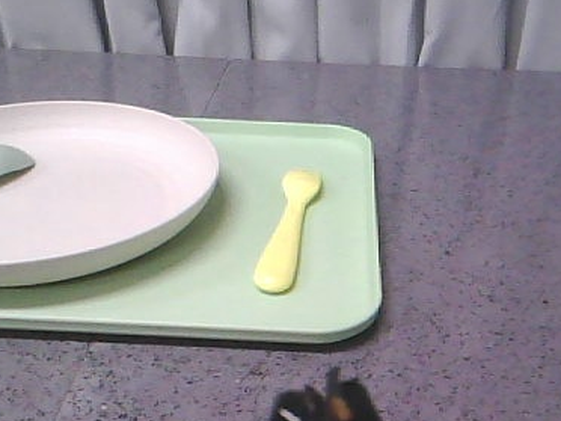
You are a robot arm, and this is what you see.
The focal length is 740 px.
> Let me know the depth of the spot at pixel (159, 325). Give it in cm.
36.3 cm
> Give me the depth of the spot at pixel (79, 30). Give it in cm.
78.8 cm
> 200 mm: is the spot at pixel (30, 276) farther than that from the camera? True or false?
true
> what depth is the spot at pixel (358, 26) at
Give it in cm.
76.3 cm
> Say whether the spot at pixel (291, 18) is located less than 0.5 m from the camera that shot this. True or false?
false
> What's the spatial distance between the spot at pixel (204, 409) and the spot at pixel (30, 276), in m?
0.122 m
